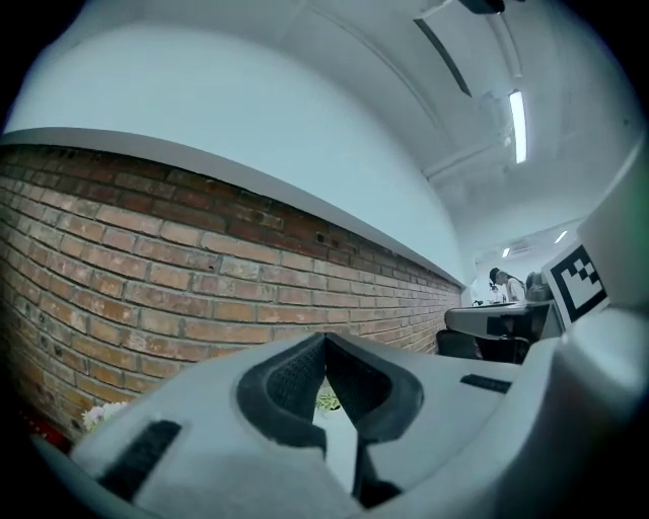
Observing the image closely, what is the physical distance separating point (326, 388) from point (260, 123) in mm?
918

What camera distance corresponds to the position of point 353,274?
26.16 inches

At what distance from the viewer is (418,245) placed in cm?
86.2

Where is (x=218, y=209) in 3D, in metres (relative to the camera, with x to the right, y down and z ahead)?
(-0.315, -0.148, 0.395)

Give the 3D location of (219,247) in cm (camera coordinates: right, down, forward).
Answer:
(-29.1, -2.9, 37.9)

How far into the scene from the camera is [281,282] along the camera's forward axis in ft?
1.534

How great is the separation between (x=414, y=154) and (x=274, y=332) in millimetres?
2581

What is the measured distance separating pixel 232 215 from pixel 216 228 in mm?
65

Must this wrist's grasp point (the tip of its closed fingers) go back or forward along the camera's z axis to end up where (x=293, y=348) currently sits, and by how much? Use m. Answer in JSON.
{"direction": "back", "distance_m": 0.026}

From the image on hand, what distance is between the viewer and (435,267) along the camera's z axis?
3.575 ft

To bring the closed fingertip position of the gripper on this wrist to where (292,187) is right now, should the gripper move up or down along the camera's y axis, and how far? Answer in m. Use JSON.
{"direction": "up", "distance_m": 0.256}

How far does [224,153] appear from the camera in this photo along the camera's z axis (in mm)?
295

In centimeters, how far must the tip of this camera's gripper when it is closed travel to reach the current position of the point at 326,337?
1.1

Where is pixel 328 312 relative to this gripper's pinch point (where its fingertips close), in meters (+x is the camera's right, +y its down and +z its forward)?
(0.008, 0.147, 0.432)

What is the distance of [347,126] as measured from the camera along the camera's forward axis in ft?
2.324

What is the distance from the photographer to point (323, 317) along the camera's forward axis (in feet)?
1.726

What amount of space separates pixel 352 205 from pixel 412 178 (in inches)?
44.55

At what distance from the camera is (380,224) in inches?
24.79

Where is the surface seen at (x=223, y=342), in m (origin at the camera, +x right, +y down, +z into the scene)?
(-0.261, 0.220, 0.329)

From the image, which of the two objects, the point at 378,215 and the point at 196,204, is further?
the point at 378,215

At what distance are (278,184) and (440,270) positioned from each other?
1.453 meters

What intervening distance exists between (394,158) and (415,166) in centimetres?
74.0

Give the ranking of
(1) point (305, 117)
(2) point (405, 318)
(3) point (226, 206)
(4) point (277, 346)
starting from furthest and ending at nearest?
(2) point (405, 318) > (1) point (305, 117) > (3) point (226, 206) > (4) point (277, 346)

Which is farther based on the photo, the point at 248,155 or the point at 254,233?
the point at 254,233

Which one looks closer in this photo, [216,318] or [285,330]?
[216,318]

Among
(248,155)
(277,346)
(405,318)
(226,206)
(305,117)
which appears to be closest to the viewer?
(277,346)

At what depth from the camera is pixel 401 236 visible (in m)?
0.729
